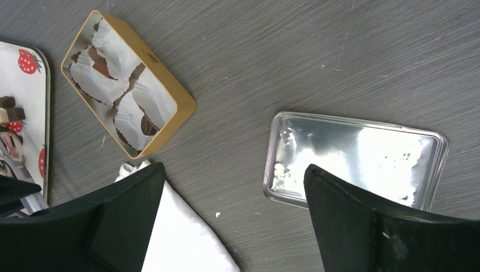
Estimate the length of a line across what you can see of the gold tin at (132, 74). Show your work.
Actual span ≈ 13.4 cm
Edge pixels: (91, 110), (155, 54)
Span in the image = sqrt((155 - 91)^2 + (110 - 54)^2) = 85 px
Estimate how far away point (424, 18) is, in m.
0.256
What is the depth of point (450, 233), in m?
0.048
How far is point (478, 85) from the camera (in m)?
0.251
